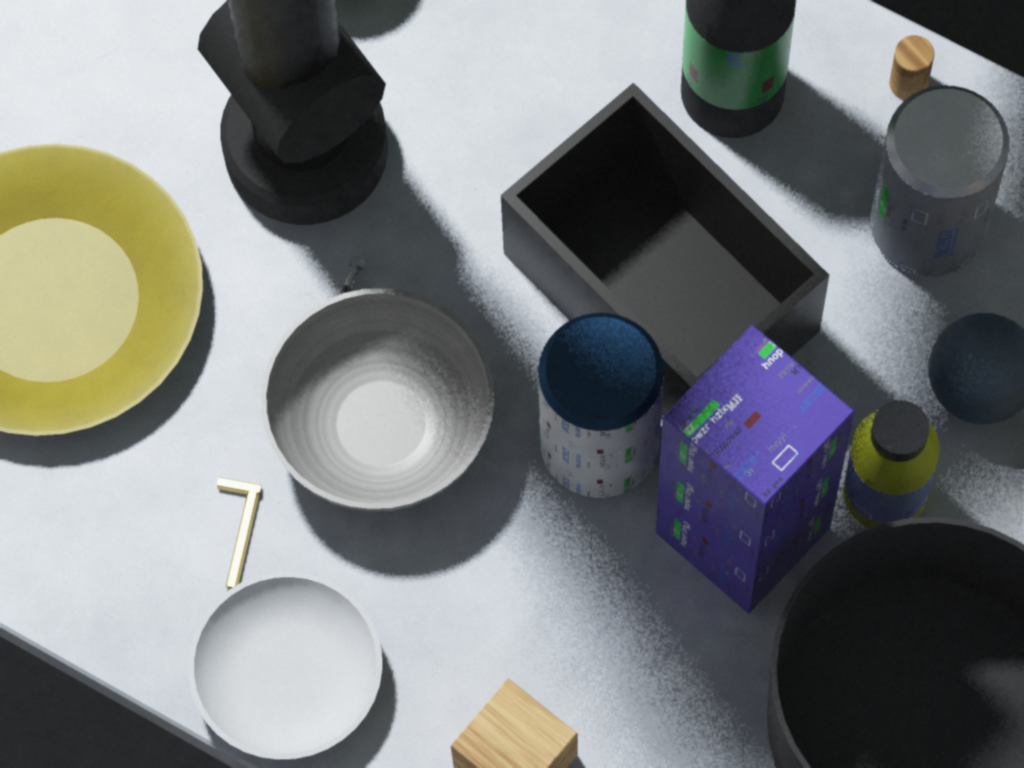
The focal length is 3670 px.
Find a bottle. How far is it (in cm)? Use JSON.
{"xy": [891, 464], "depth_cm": 193.5}
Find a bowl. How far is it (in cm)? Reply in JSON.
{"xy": [377, 399], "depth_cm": 204.5}
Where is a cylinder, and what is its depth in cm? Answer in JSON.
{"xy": [911, 66], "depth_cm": 206.7}
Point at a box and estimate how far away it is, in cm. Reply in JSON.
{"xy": [751, 468], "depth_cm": 182.8}
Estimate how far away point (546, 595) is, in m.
2.009
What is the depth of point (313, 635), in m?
1.999
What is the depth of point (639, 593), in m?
2.008
